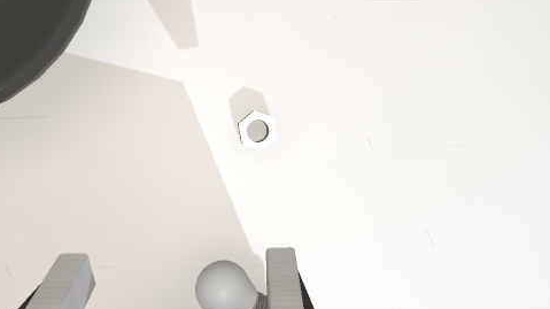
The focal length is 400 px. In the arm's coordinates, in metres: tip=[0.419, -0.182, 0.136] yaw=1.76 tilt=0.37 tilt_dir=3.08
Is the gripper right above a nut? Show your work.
Nut: at (269, 130)
Going straight down, the gripper lands at: (190, 220)
Offset right in the image ≈ 0.038 m
Offset up in the image ≈ 0.043 m
Image right, in the arm's axes = (cos(yaw), sin(yaw)) = (cos(1.76), sin(1.76)) = (-0.188, 0.982)
Image up, in the arm's axes = (-sin(yaw), cos(yaw)) = (-0.982, -0.188)
Move = offset right × image right + offset up × image up = 0.038 × (-0.188, 0.982) + 0.043 × (-0.982, -0.188) = (-0.049, 0.029) m
Target = tip + move = (0.419, -0.182) + (-0.049, 0.029) = (0.370, -0.153) m
Distance to move = √((-0.049)² + 0.029²) = 0.057 m
Lined up (within 0.02 m)? 0.057 ≥ 0.02, so no
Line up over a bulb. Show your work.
Bulb: at (230, 292)
Going straight down, the gripper lands at: (190, 220)
Offset right in the image ≈ 0.017 m
Offset up in the image ≈ -0.026 m
Image right, in the arm's axes = (cos(yaw), sin(yaw)) = (cos(1.76), sin(1.76)) = (-0.188, 0.982)
Image up, in the arm's axes = (-sin(yaw), cos(yaw)) = (-0.982, -0.188)
Move = offset right × image right + offset up × image up = 0.017 × (-0.188, 0.982) + (-0.026) × (-0.982, -0.188) = (0.022, 0.022) m
Target = tip + move = (0.419, -0.182) + (0.022, 0.022) = (0.441, -0.160) m
Distance to move = √(0.022² + 0.022²) = 0.031 m
Lined up to begin with (within 0.02 m)? 0.031 ≥ 0.02, so no
